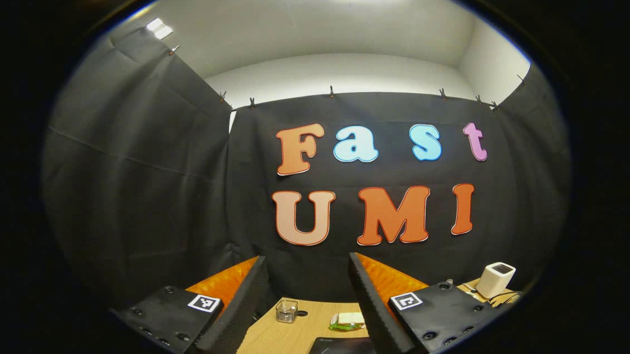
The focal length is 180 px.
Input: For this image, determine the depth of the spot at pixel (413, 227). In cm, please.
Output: 65.2cm
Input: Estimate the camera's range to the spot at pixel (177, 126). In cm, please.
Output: 53.0cm
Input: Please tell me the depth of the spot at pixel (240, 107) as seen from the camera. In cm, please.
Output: 95.0cm
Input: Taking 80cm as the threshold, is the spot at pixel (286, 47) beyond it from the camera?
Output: yes
